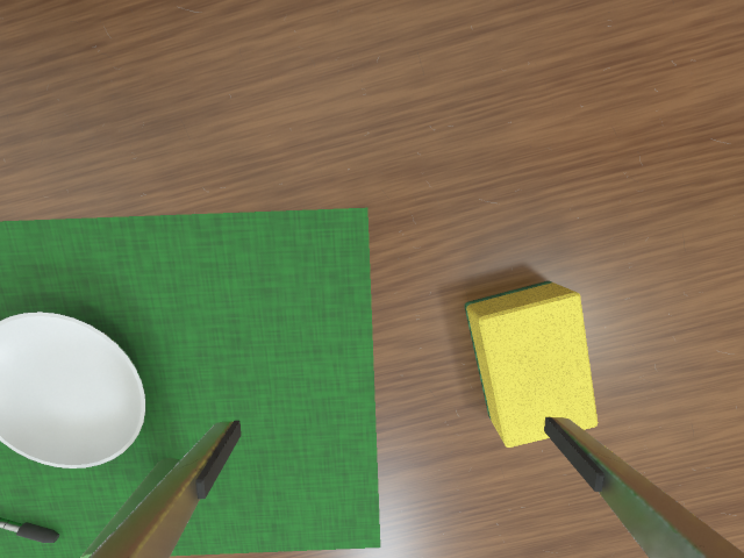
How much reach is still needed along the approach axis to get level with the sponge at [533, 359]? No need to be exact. Still 12 centimeters.
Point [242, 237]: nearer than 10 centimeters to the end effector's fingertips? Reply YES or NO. NO
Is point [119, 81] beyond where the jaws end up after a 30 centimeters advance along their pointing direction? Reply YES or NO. NO
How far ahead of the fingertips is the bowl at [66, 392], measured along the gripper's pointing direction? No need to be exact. Around 16 centimeters forward.
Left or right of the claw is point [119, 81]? Left, that's it.
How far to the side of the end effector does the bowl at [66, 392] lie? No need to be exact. 26 centimeters to the left or so.
